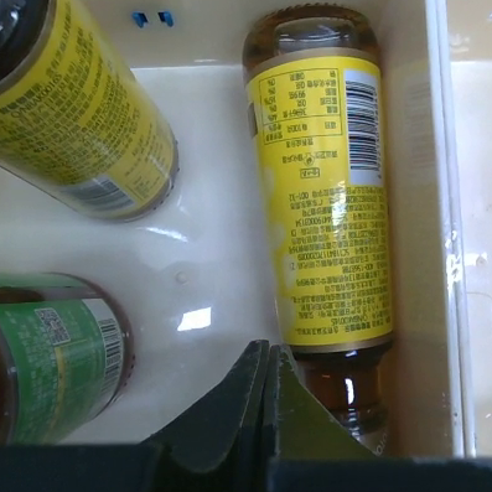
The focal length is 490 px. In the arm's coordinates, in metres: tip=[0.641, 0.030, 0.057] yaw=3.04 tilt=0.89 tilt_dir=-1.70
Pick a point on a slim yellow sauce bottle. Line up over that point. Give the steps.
Slim yellow sauce bottle: at (311, 55)
Where the gripper would land: (271, 342)
Offset right in the image ≈ 0.012 m
Offset up in the image ≈ 0.087 m
Image right, in the arm's axes = (cos(yaw), sin(yaw)) = (cos(3.04), sin(3.04)) = (-0.995, 0.101)
Image up, in the arm's axes = (-sin(yaw), cos(yaw)) = (-0.101, -0.995)
Move = offset right × image right + offset up × image up = 0.012 × (-0.995, 0.101) + 0.087 × (-0.101, -0.995) = (-0.021, -0.085) m
Goal = tip + move = (0.641, 0.030) + (-0.021, -0.085) = (0.620, -0.055) m
Length of the move = √((-0.021)² + (-0.085)²) = 0.088 m
Lined up already (within 0.02 m)? 0.088 ≥ 0.02, so no
